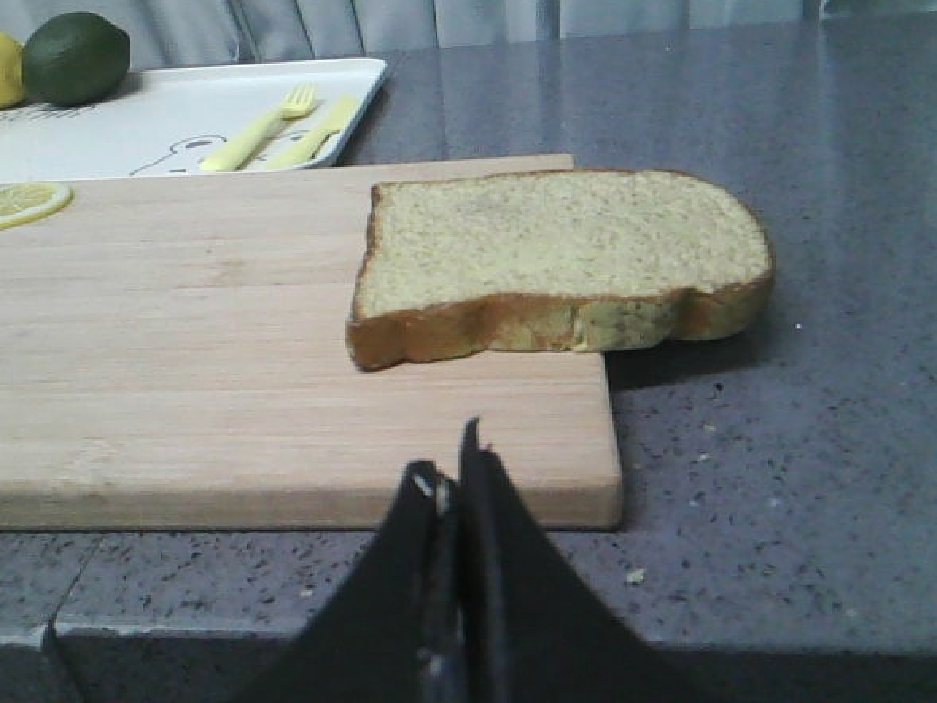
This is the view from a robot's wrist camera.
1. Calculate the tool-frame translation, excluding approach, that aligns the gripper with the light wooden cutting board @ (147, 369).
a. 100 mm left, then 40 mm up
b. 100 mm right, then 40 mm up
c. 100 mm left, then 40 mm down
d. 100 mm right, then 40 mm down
c
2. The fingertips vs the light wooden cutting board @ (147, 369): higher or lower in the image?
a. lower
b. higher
a
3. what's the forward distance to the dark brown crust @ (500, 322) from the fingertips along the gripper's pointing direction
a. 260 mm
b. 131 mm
b
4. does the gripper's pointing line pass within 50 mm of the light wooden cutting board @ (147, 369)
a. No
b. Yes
a
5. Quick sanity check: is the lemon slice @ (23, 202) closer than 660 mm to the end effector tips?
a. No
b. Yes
b
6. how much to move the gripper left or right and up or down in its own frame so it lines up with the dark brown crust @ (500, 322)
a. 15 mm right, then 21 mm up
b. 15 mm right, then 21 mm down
b
